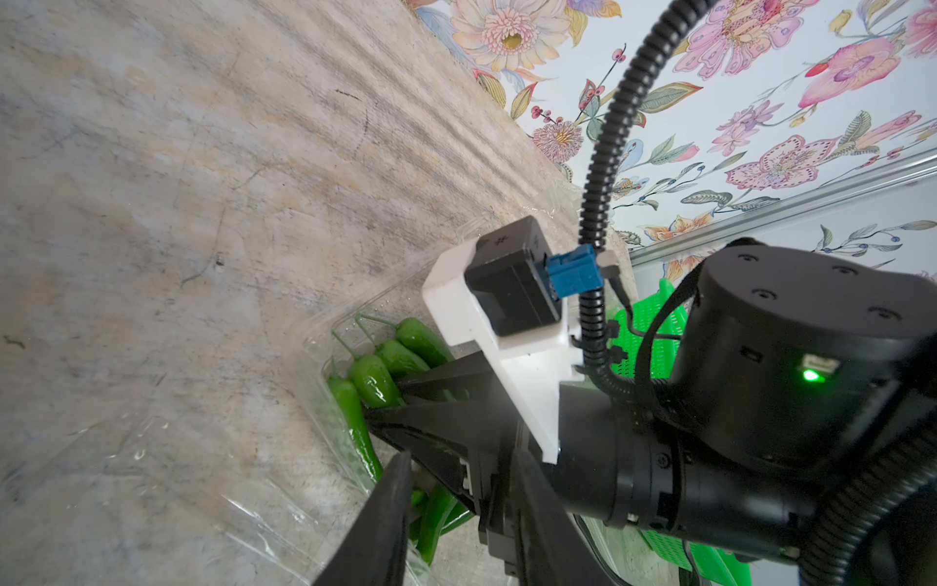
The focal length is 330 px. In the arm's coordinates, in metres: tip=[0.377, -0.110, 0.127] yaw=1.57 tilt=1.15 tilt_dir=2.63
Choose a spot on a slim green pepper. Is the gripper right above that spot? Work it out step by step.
Slim green pepper: at (343, 389)
Spot straight below the gripper: (294, 465)
Gap right in the picture ≈ 0.012 m
Gap up in the picture ≈ 0.035 m
Picture right, in the arm's axes = (cos(yaw), sin(yaw)) = (cos(1.57), sin(1.57)) = (0.001, 1.000)
Picture up, in the arm's axes = (-sin(yaw), cos(yaw)) = (-1.000, 0.001)
Move = gap right · picture right + gap up · picture up = 0.012 · (0.001, 1.000) + 0.035 · (-1.000, 0.001) = (-0.035, 0.012) m
New position = tip + move = (0.377, -0.110) + (-0.035, 0.012) = (0.342, -0.098) m
Length of the move = √((-0.035)² + 0.012²) = 0.037 m
Lined up (within 0.02 m)? 0.037 ≥ 0.02, so no
